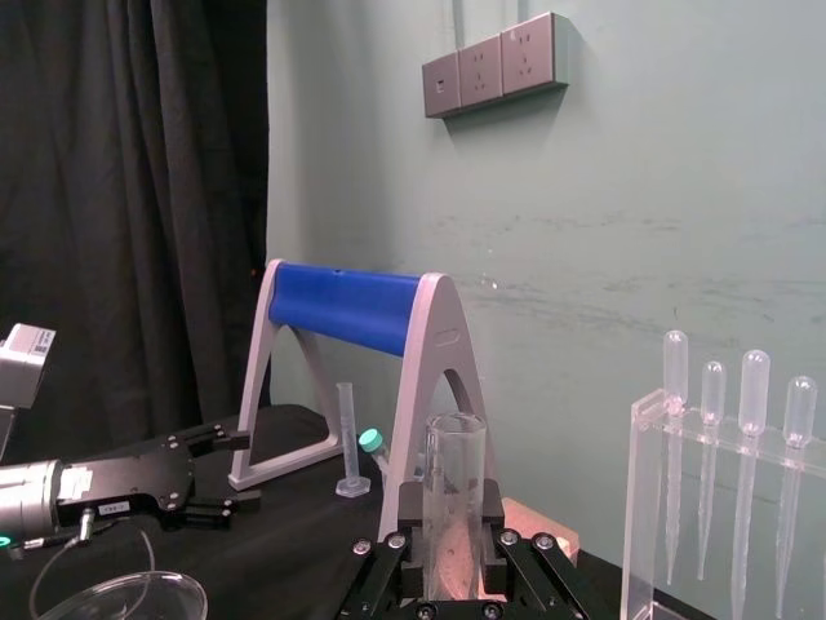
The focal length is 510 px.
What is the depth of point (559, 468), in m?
0.81
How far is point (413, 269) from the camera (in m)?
1.01
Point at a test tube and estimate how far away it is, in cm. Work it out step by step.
Pixel: (354, 485)
Edge pixels: (352, 397), (352, 497)
Span in pixels = 497 - 397 = 100 px
Real span ≈ 11.9 cm
Distance = focal length · real span / span in pixels = 510 · 11.9 / 100 = 60.7 cm
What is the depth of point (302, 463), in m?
0.67
